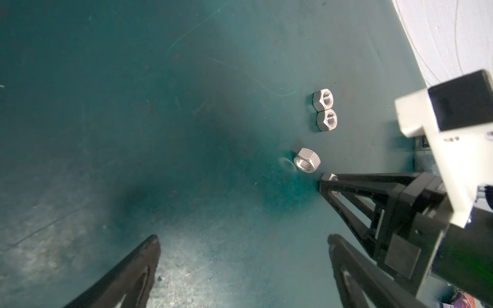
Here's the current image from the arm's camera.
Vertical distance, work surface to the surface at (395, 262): 0.079 m
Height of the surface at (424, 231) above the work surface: 0.094 m
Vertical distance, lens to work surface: 0.138 m
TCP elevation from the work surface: 0.053 m
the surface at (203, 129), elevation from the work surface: 0.000 m
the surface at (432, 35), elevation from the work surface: 0.030 m
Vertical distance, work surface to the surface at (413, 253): 0.088 m
